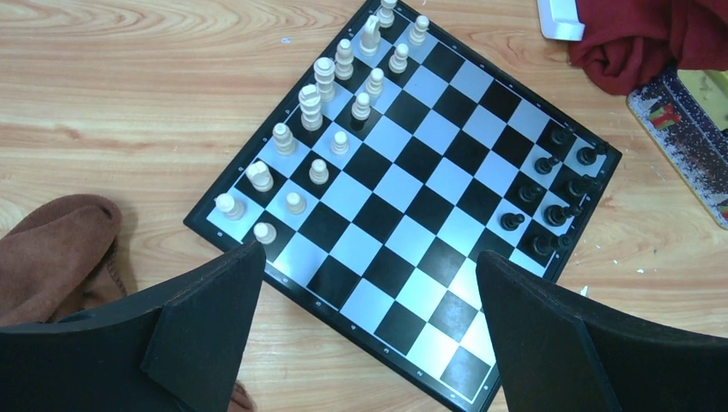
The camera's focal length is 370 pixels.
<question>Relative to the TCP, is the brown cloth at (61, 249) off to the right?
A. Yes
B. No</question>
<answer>B. No</answer>
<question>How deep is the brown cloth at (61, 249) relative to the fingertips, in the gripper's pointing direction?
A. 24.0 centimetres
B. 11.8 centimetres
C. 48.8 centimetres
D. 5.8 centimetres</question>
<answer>D. 5.8 centimetres</answer>
